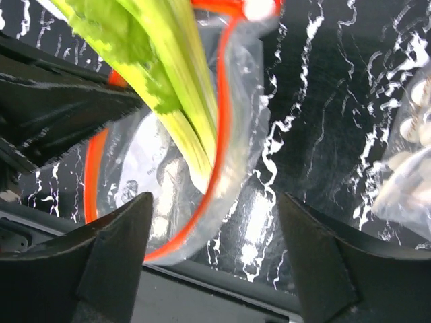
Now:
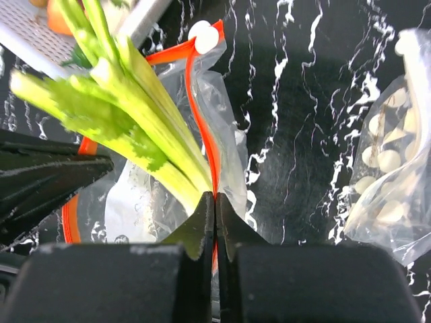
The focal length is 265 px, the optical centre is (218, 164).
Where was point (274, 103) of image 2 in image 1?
[304, 66]
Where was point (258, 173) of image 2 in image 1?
[281, 143]
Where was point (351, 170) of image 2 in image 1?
[385, 144]
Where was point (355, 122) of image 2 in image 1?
[396, 91]
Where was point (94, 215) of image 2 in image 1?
[111, 177]
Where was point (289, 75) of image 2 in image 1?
[323, 35]
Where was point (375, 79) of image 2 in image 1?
[424, 42]
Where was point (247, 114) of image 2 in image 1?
[273, 78]
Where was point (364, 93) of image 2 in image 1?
[409, 58]
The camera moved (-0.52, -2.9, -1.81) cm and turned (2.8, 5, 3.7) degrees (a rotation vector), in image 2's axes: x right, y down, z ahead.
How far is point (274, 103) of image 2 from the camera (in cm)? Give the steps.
In image 1: (304, 66)
Lens distortion: small
Without the rotation = (304, 66) rotated by (-2.8, -5, -3.7) degrees = (272, 78)
Parallax in y = 78 - 103 = -25 px
Pixels from centre = 78 - 164 = -86 px
Depth = (focal length * move down - pixels from centre * move ahead) / parallax = (265 * (-2.9) - (-86) * (-1.81)) / (-25) = (-768.5 - 155.66) / (-25) = -924.16 / (-25) = 37.0 cm
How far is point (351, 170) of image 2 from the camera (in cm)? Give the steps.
In image 1: (385, 144)
Lens distortion: small
Without the rotation = (385, 144) rotated by (-2.8, -5, -3.7) degrees = (353, 148)
Parallax in y = 148 - 170 = -22 px
Pixels from centre = 148 - 164 = -16 px
Depth = (focal length * move down - pixels from centre * move ahead) / parallax = (265 * (-2.9) - (-16) * (-1.81)) / (-22) = (-768.5 - 28.96) / (-22) = -797.46 / (-22) = 36.2 cm
